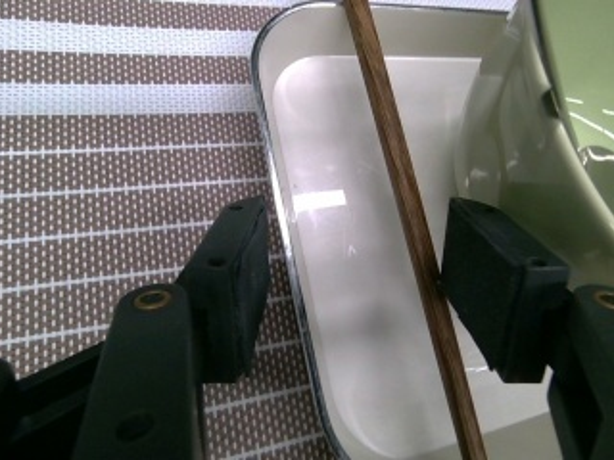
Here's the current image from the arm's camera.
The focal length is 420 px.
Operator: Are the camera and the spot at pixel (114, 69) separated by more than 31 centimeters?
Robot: nope
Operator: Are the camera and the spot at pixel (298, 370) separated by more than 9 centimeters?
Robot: yep
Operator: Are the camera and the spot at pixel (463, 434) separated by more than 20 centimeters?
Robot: nope
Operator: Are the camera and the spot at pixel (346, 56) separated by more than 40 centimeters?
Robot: nope
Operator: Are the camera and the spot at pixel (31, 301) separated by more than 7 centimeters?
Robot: yep
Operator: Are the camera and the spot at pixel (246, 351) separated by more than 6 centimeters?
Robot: yep
